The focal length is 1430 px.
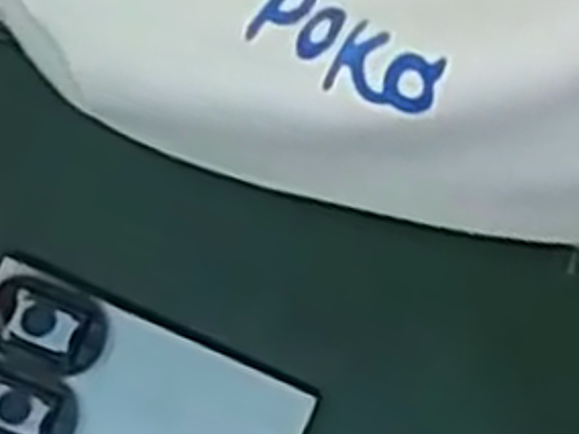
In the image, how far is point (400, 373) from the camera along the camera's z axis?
335 mm

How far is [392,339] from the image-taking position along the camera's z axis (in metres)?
0.336

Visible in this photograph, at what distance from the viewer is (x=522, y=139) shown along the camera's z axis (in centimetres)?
26.5

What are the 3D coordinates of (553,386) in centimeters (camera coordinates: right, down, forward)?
(6.2, 4.0, 33.8)

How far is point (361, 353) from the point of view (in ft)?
1.099

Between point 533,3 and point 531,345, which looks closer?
point 533,3

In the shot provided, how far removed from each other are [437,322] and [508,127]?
87 millimetres

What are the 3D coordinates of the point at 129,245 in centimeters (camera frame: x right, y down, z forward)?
(-3.8, 0.7, 34.0)

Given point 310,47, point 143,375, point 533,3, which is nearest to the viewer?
point 533,3

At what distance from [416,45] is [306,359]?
0.346ft

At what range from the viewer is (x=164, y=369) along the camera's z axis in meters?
0.327

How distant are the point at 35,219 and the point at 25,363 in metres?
0.037

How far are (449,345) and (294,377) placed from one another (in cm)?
3.7

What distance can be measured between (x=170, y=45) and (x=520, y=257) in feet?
0.344

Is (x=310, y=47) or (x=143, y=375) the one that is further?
(x=143, y=375)

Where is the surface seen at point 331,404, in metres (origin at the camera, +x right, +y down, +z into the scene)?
(0.010, 0.043, 0.331)

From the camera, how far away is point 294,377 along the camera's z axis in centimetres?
33.3

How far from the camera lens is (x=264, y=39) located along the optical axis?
0.278 metres

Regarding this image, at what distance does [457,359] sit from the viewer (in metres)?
0.338

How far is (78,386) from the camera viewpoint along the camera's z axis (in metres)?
0.324

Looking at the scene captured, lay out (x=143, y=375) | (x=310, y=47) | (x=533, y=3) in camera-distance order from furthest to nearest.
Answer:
1. (x=143, y=375)
2. (x=310, y=47)
3. (x=533, y=3)
